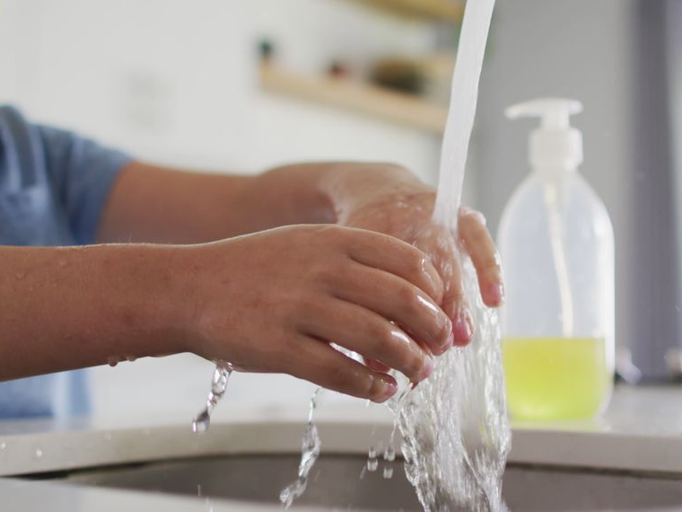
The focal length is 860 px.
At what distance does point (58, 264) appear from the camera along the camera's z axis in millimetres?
460

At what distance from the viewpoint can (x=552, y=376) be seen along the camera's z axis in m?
0.72

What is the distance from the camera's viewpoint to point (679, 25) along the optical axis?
123 inches

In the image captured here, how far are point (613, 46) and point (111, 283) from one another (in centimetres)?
320

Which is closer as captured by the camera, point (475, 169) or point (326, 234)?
point (326, 234)

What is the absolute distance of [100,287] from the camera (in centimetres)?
44

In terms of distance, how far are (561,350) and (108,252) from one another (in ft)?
1.36

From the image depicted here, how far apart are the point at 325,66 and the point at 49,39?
1.39 m

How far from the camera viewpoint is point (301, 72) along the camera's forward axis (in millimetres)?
3037

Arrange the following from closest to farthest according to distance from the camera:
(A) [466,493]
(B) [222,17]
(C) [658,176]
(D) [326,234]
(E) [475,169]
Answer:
(D) [326,234] → (A) [466,493] → (B) [222,17] → (C) [658,176] → (E) [475,169]

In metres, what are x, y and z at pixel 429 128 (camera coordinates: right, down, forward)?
(0.36, -0.51, 3.47)

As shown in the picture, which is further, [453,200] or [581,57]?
[581,57]

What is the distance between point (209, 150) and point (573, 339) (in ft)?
5.32

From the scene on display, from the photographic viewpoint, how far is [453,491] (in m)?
0.56

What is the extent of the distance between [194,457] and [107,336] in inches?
11.1

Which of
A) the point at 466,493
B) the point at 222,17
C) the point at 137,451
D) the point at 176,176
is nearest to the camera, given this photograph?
the point at 466,493

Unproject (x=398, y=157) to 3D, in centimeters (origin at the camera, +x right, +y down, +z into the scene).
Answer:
(23, -39, 342)

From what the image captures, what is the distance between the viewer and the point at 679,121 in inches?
121

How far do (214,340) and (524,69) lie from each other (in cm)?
338

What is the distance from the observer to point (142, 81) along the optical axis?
6.91ft

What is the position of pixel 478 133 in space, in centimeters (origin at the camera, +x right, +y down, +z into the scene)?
(61, -54, 380)

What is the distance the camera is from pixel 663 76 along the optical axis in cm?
311
